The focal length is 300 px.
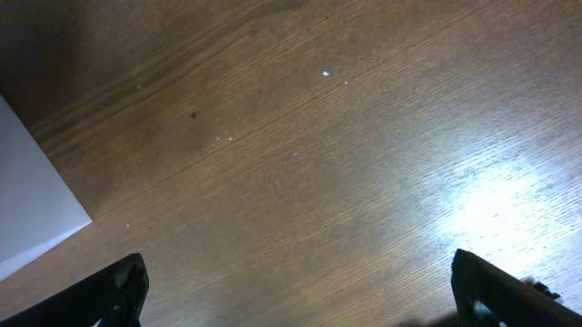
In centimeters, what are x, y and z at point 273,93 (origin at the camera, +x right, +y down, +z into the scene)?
(-1.3, -6.0, 25.7)

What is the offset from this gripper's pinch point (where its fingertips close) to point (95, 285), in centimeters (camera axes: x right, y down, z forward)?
(-4.8, -0.4, -2.2)

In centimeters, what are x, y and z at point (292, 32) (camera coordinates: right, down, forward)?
(0.3, -11.0, 24.9)

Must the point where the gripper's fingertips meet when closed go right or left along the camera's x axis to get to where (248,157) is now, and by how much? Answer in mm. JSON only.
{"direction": "left", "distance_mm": 35}

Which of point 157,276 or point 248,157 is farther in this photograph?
point 157,276

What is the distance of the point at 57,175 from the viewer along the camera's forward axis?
10.89 inches

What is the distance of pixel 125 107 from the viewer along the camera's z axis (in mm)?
266

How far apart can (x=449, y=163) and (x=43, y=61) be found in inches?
14.75

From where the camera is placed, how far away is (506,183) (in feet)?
0.84

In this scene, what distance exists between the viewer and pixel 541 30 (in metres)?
0.24

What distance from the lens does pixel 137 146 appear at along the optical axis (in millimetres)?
270

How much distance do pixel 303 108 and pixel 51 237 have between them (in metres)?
0.23

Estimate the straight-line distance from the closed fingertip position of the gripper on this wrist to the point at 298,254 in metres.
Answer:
0.19

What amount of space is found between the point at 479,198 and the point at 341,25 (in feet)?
0.63

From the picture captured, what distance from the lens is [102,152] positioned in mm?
273

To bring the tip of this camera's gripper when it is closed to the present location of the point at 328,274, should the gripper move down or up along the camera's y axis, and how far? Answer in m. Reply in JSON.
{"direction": "down", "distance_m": 0.070}

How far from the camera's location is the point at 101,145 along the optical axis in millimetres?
272

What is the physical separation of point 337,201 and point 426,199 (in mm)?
79

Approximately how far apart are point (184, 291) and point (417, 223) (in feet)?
0.76

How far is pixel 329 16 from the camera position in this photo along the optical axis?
24.6 cm

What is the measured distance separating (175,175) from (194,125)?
0.164 feet

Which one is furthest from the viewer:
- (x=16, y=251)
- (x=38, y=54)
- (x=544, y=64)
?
(x=38, y=54)

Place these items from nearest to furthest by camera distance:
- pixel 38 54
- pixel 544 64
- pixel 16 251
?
pixel 16 251, pixel 544 64, pixel 38 54

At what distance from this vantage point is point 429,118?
0.25 m

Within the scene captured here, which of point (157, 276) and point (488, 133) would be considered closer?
point (488, 133)

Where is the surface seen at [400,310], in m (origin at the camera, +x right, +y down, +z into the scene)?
(0.106, 0.140, 0.277)

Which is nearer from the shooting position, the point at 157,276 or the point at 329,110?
the point at 329,110
